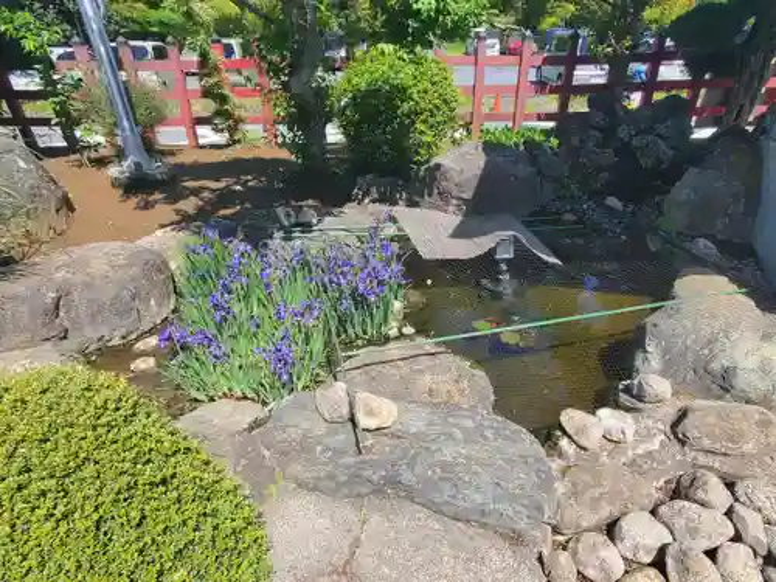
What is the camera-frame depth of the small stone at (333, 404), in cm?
299.0
